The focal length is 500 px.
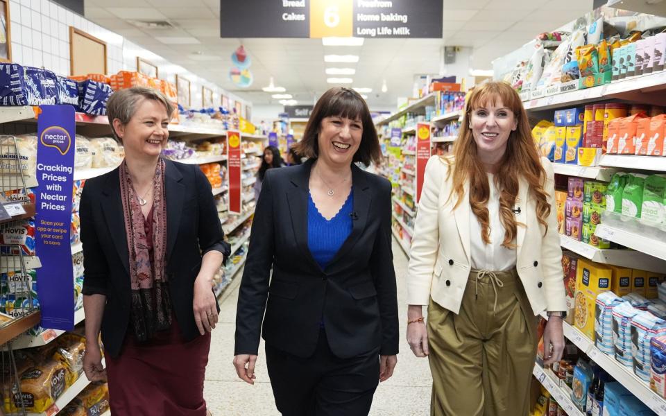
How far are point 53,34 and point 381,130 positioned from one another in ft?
35.8

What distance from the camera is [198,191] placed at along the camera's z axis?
1968mm

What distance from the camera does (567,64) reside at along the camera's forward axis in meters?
2.39

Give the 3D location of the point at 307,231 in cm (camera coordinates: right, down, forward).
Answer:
(-9, 8, 169)

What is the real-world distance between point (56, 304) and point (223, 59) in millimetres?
11608

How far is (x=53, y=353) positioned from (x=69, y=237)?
949mm

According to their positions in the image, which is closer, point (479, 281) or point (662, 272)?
point (479, 281)

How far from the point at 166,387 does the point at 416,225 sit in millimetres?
1170

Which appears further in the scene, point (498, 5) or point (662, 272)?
point (498, 5)

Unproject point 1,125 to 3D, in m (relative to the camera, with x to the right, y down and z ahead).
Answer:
(-1.76, -0.44, 2.66)

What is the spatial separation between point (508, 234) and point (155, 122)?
1356 millimetres

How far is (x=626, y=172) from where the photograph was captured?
2.10 meters

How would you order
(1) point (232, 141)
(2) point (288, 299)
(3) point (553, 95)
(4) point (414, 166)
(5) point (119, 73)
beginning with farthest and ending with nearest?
1. (4) point (414, 166)
2. (1) point (232, 141)
3. (5) point (119, 73)
4. (3) point (553, 95)
5. (2) point (288, 299)

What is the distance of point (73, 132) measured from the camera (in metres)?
1.97

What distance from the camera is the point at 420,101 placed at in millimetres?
7379

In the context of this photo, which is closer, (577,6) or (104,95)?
(104,95)

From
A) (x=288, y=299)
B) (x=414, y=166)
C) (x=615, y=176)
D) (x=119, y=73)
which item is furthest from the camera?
(x=414, y=166)

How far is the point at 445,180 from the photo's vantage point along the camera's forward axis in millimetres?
1949

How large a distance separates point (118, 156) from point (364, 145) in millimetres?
1871

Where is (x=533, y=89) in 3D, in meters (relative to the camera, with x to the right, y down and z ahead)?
(1.08, -0.64, 2.71)

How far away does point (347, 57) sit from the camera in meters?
12.6

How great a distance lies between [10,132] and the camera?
2.75m

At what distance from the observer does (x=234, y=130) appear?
654 cm
